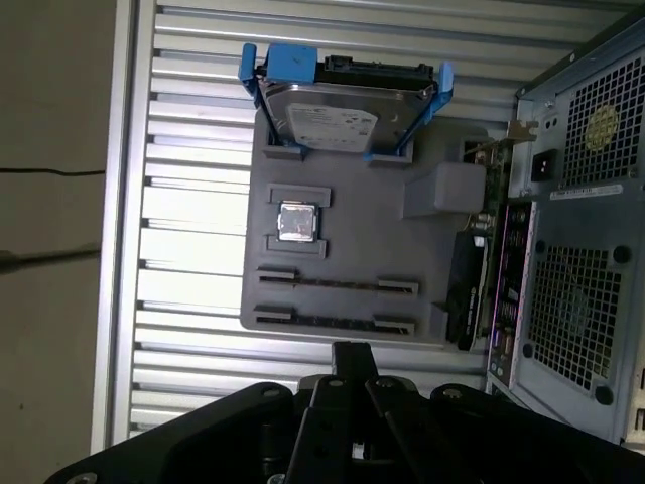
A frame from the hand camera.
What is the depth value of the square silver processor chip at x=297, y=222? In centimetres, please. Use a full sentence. Along the camera's viewing axis, the square silver processor chip at x=297, y=222 is 36 centimetres out.
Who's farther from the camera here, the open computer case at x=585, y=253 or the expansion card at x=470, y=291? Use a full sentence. Measured from the camera, the farther of the open computer case at x=585, y=253 and the expansion card at x=470, y=291 is the expansion card.
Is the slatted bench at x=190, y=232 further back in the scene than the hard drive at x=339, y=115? yes
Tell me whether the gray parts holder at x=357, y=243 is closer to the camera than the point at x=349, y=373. no
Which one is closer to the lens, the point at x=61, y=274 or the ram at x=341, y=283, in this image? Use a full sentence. Between the point at x=61, y=274 and the ram at x=341, y=283, the lens is nearest to the ram at x=341, y=283.
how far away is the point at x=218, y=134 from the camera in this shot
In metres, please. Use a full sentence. The camera sees the point at x=218, y=134 at a depth of 0.37 metres.
